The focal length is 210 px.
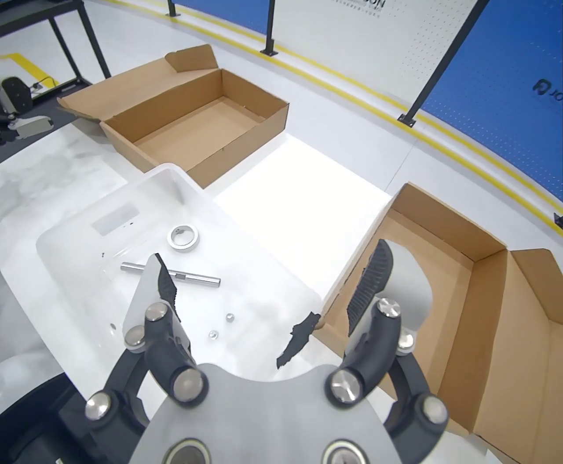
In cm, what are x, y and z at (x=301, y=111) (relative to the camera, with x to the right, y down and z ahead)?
(19.0, -86.4, 154.7)

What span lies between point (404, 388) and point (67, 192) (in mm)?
531

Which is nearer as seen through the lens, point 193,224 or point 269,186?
point 193,224

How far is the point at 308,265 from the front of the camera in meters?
0.357

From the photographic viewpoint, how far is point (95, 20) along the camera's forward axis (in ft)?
6.012

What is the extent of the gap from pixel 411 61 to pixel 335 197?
5.175ft

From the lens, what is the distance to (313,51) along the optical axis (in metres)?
1.607

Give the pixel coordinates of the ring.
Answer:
[184, 237]

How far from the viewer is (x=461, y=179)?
142.8 cm

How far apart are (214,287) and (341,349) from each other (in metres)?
0.194

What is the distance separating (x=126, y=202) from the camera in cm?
28.4

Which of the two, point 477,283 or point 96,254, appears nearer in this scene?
point 96,254

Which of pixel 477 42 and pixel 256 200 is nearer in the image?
pixel 256 200

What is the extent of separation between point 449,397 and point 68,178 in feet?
2.324

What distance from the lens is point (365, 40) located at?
1372 mm

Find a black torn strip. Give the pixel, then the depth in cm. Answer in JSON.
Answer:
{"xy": [299, 337], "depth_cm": 21.4}

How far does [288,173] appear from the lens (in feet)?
1.489

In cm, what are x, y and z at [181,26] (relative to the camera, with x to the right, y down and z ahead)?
(-90.4, -194.6, 189.3)

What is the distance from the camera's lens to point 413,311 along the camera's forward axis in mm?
79
